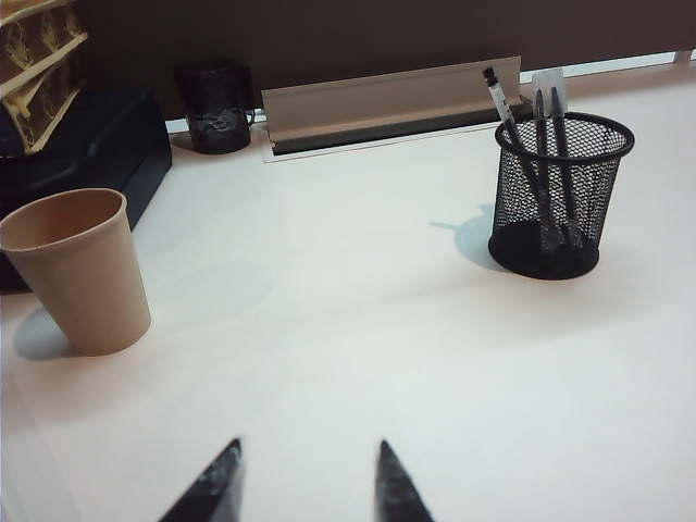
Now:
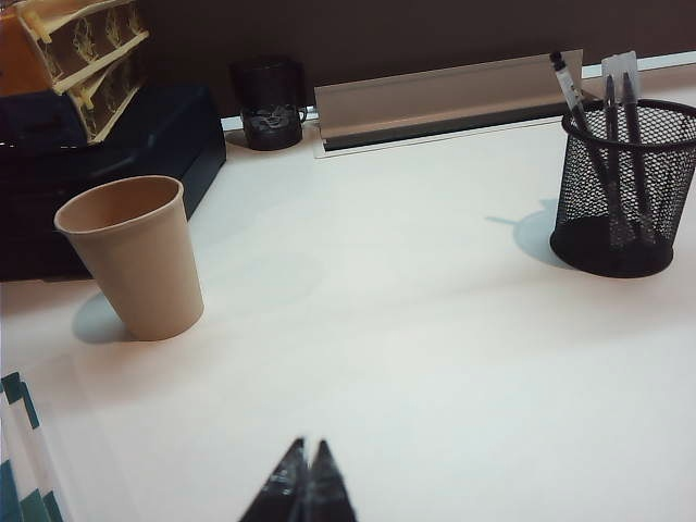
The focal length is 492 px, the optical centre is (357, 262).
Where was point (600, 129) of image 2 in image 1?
[531, 140]
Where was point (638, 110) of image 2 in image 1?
[566, 122]
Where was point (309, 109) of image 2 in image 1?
[257, 111]
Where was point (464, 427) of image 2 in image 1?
[409, 429]
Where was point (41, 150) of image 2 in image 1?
out of view
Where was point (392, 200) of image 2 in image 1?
[340, 206]
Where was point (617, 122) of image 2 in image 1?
[546, 133]
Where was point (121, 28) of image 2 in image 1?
[57, 31]
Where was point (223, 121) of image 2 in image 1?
[168, 123]
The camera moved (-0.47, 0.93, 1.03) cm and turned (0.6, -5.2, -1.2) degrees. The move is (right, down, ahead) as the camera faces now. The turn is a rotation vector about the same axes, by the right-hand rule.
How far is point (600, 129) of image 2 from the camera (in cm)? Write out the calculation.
Match in image 1: (531, 140)
Lens distortion: small
With the camera's turn undone = (531, 140) rotated by (-0.6, 5.2, 1.2) degrees = (585, 145)
Disparity in y = 145 - 129 = 16 px
Pixels from centre = 145 - 262 = -117 px
Depth = (focal length · move down - pixels from centre · move ahead) / disparity = (492 · 0.93 - (-117) · 1.03) / 16 = (457.56 - (-120.51)) / 16 = 578.07 / 16 = 36.1 cm
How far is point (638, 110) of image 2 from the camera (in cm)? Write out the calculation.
Match in image 1: (566, 122)
Lens distortion: small
With the camera's turn undone = (566, 122) rotated by (-0.6, 5.2, 1.2) degrees = (623, 127)
Disparity in y = 127 - 110 = 17 px
Pixels from centre = 127 - 262 = -135 px
Depth = (focal length · move down - pixels from centre · move ahead) / disparity = (492 · 0.93 - (-135) · 1.03) / 17 = (457.56 - (-139.05)) / 17 = 596.61 / 17 = 35.1 cm
